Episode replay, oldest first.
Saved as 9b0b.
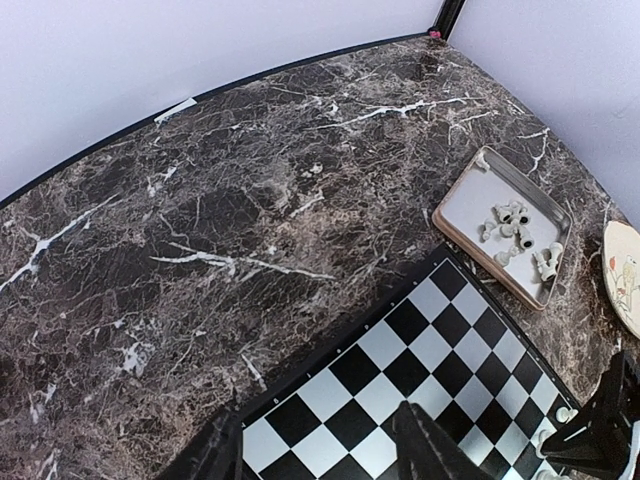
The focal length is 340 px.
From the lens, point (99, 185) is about 0.321 metres away.
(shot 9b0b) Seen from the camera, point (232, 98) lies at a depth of 0.404 metres.
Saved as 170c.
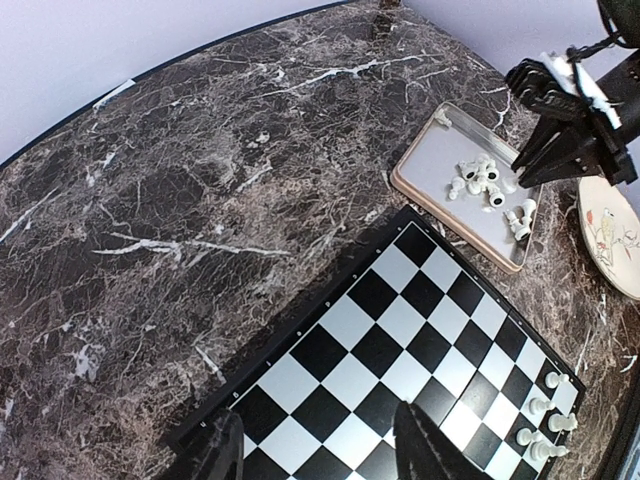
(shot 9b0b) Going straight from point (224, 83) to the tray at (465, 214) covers 0.360 metres.
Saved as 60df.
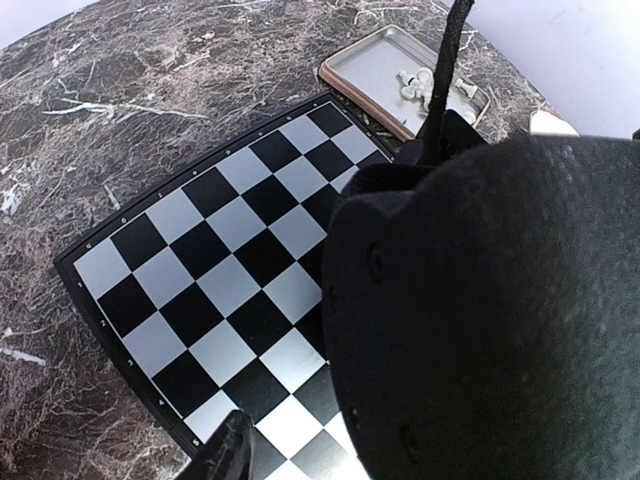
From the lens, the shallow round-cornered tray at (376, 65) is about 0.361 metres away.
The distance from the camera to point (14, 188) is 0.217 metres.
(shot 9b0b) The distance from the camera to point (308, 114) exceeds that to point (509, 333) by 0.117 metres.
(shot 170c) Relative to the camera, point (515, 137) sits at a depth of 0.416 metres.
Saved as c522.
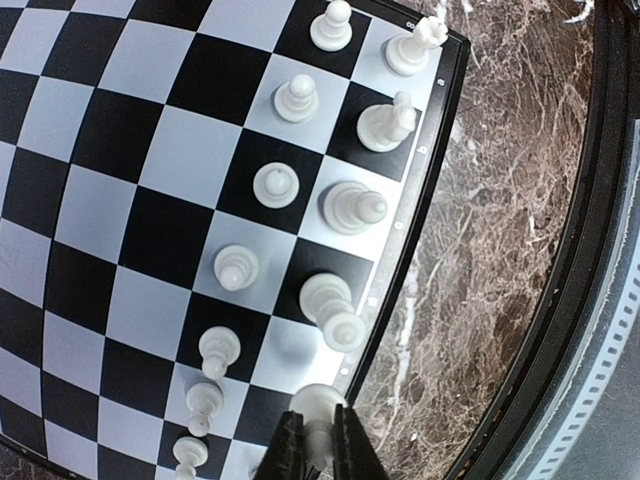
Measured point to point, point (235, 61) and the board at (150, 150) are 0.046 metres apart.
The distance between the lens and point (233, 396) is 0.130 metres.
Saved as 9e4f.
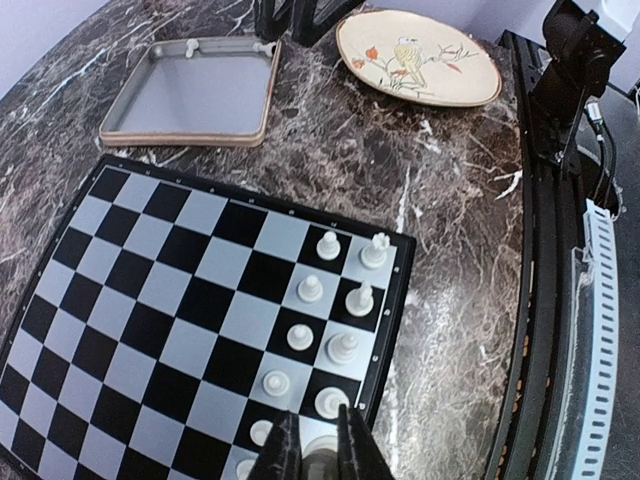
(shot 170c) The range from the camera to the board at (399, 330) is 0.255 metres.
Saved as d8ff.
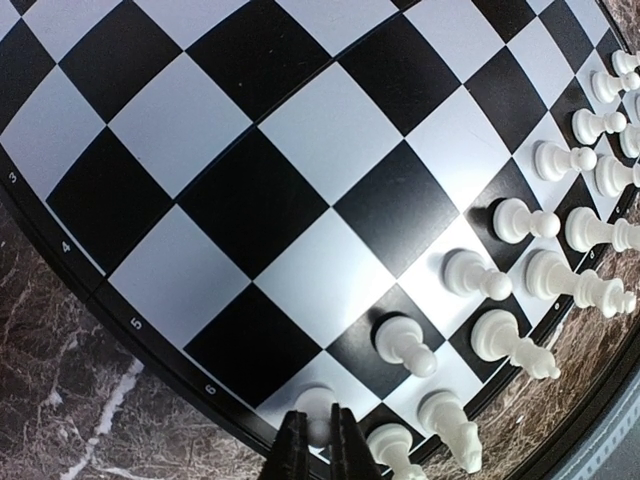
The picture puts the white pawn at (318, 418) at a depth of 0.091 metres.
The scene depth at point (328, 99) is 0.095 metres.
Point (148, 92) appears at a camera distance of 0.086 metres.
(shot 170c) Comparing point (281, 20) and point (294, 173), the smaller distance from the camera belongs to point (294, 173).
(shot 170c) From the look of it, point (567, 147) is 0.206 metres from the camera.
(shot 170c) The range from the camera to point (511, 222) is 0.340 metres.
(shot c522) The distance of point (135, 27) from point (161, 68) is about 0.024 metres.
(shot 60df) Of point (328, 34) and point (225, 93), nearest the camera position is point (225, 93).
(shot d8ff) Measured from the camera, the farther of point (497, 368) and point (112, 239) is point (497, 368).
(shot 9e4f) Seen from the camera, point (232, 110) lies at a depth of 0.315 metres.
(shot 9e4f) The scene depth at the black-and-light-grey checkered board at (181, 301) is 0.216 metres.
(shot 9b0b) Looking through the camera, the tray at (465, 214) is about 0.368 metres away.
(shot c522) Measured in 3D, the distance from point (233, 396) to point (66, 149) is 0.121 metres.
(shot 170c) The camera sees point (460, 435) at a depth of 0.225 metres.
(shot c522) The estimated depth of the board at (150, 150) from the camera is 0.114 metres.
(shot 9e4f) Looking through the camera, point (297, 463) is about 0.066 metres away.
